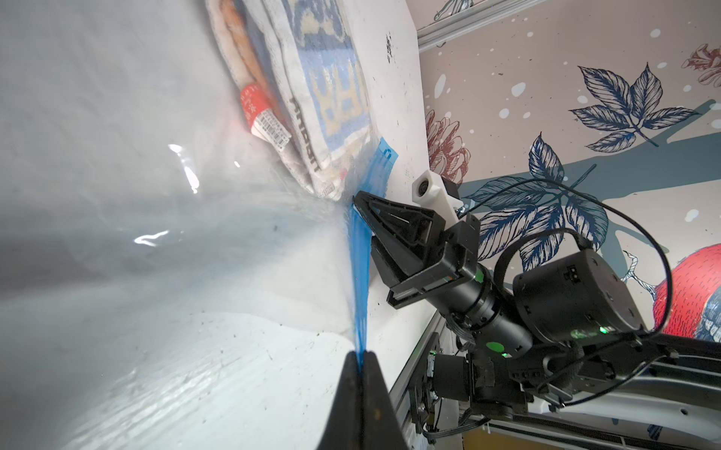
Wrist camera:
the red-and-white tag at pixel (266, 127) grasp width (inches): 0.6
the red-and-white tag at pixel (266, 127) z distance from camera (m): 0.149
